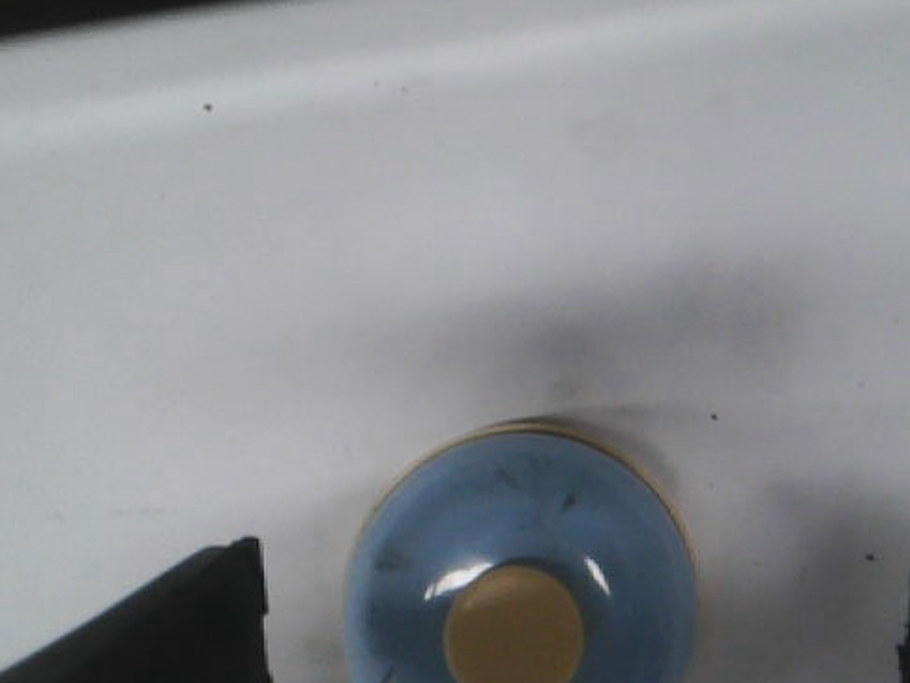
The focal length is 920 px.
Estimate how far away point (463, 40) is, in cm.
18.3
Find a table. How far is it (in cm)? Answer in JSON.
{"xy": [549, 227], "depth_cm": 18.1}
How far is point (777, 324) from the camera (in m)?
0.182
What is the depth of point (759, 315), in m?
0.182
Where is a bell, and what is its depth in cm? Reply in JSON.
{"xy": [523, 633], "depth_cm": 13.5}
